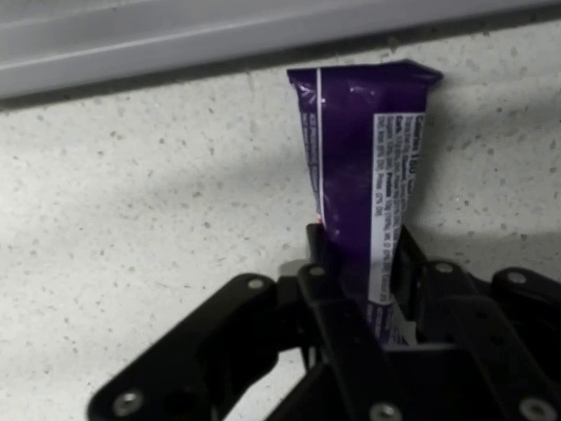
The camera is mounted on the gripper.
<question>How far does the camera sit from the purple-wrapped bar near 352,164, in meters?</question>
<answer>The depth is 0.14 meters.</answer>
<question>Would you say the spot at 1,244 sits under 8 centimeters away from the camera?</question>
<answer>No.</answer>
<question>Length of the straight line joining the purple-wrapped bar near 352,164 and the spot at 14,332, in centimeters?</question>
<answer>Around 18 centimeters, point to point.</answer>
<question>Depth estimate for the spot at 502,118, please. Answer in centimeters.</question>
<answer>Its depth is about 15 centimeters.</answer>
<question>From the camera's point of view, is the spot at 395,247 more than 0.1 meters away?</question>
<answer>Yes.</answer>
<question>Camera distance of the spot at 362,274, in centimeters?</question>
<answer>The depth is 15 centimeters.</answer>
